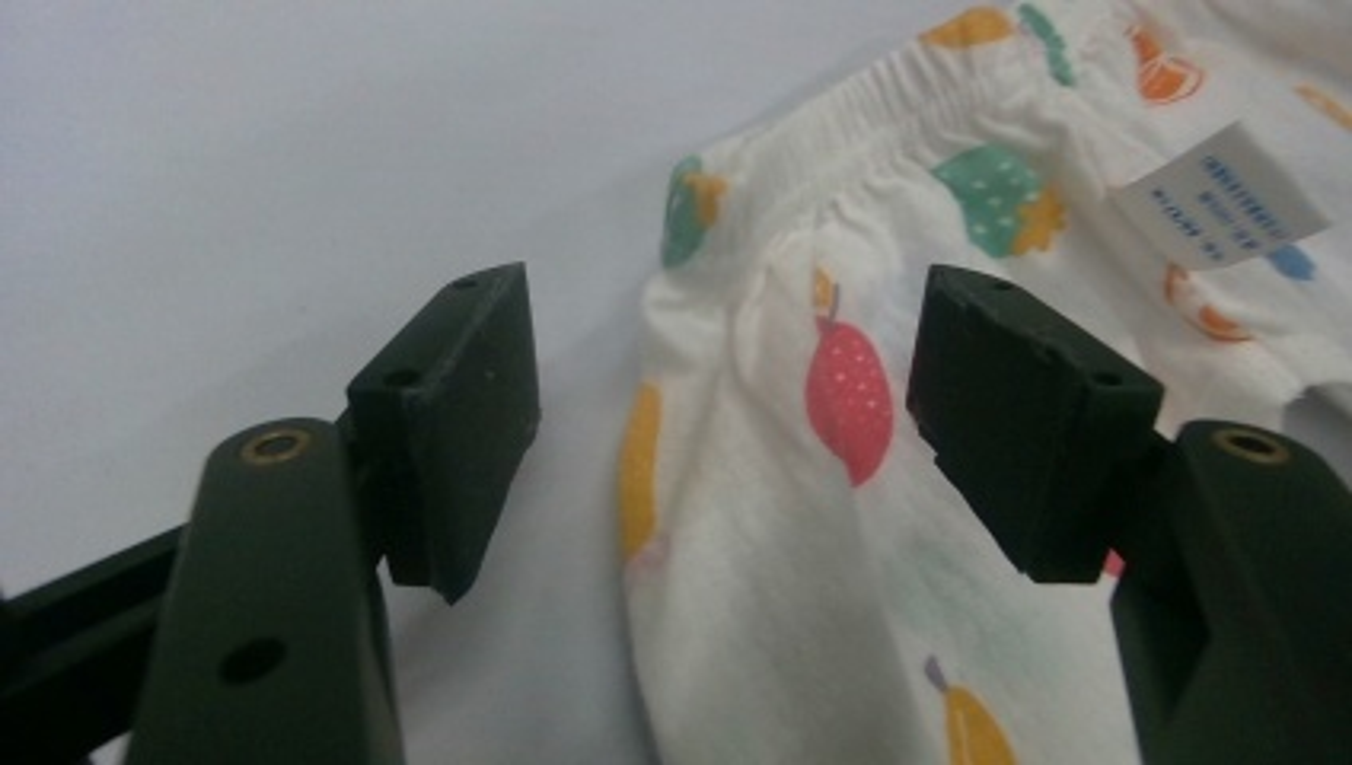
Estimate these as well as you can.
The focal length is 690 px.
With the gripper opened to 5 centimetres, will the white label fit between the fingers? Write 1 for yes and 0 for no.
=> 1
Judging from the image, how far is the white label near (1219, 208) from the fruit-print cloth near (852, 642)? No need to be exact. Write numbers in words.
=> nine centimetres
